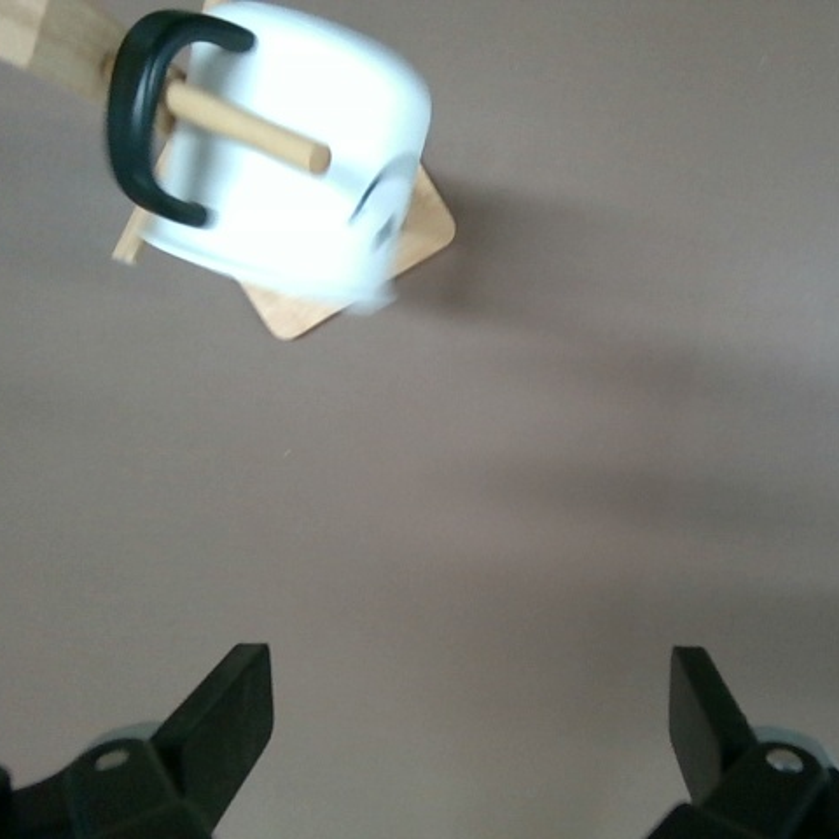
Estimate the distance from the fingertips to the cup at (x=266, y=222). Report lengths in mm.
165
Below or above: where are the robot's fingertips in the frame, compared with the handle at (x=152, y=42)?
Below
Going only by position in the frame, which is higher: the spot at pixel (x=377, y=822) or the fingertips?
The fingertips
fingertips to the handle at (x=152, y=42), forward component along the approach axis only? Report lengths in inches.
2.0
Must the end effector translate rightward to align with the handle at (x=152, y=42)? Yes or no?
No
